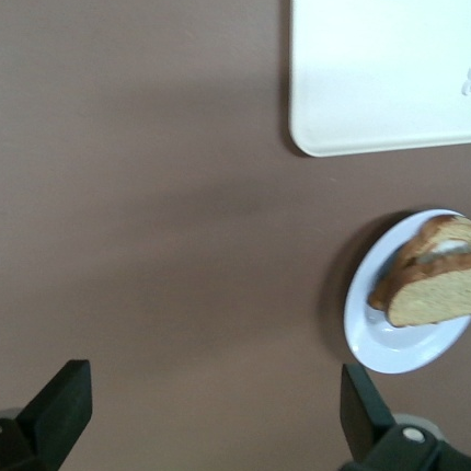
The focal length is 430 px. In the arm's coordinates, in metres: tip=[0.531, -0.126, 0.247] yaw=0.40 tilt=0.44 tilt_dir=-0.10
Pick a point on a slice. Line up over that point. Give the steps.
Slice: at (457, 285)
Where the gripper would land: (126, 222)
Error right in the image ≈ 0.340 m
Error up in the image ≈ -0.094 m
Image right, in the arm's axes = (cos(yaw), sin(yaw)) = (cos(0.40), sin(0.40)) = (0.921, 0.389)
Image up, in the arm's axes = (-sin(yaw), cos(yaw)) = (-0.389, 0.921)
Move = error right · image right + error up · image up = 0.340 · (0.921, 0.389) + (-0.094) · (-0.389, 0.921) = (0.350, 0.046) m
Target = tip + move = (0.531, -0.126) + (0.350, 0.046) = (0.881, -0.080) m
Length of the move = √(0.350² + 0.046²) = 0.353 m
Lined up already (within 0.02 m)? 0.353 ≥ 0.02, so no
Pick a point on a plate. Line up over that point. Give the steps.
Plate: at (387, 348)
Where the gripper would land: (126, 222)
Error right in the image ≈ 0.305 m
Error up in the image ≈ -0.202 m
Image right, in the arm's axes = (cos(yaw), sin(yaw)) = (cos(0.40), sin(0.40)) = (0.921, 0.389)
Image up, in the arm's axes = (-sin(yaw), cos(yaw)) = (-0.389, 0.921)
Move = error right · image right + error up · image up = 0.305 · (0.921, 0.389) + (-0.202) · (-0.389, 0.921) = (0.359, -0.067) m
Target = tip + move = (0.531, -0.126) + (0.359, -0.067) = (0.890, -0.193) m
Length of the move = √(0.359² + (-0.067)²) = 0.365 m
Lined up already (within 0.02 m)? 0.365 ≥ 0.02, so no
